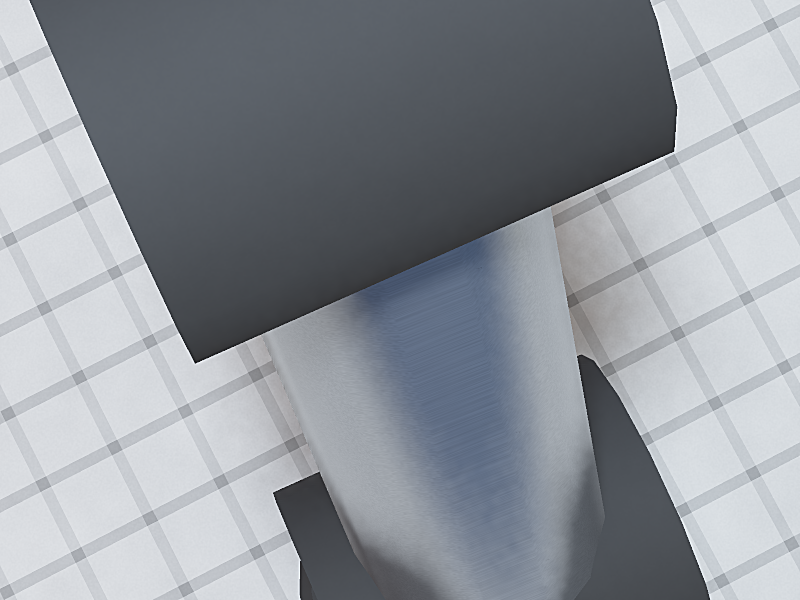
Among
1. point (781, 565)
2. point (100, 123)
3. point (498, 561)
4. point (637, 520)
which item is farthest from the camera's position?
point (781, 565)

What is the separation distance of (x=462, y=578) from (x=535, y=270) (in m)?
0.123

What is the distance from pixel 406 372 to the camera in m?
0.480

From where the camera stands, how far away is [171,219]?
0.394 m

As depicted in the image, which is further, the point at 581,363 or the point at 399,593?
the point at 581,363

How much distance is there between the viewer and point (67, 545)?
0.795 metres

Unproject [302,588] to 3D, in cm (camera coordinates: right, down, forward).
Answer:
(-3.1, 9.2, 76.2)

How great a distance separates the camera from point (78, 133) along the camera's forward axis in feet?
2.677

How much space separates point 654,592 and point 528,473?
9.8 centimetres

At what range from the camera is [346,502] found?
1.840ft

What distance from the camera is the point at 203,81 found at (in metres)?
0.390

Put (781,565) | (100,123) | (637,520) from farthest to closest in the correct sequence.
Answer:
1. (781,565)
2. (637,520)
3. (100,123)

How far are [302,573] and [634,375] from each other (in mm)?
133

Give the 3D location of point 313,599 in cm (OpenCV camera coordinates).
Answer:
(-2.7, 9.5, 75.8)

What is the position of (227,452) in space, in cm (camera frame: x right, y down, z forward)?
(-5.8, 5.1, 80.0)

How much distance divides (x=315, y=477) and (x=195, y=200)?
27.2 centimetres

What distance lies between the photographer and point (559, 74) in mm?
401

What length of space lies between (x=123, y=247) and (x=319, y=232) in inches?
16.26

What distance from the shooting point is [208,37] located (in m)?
0.391

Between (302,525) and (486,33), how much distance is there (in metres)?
0.261

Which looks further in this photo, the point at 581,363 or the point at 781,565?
the point at 781,565

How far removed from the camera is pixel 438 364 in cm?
48.0
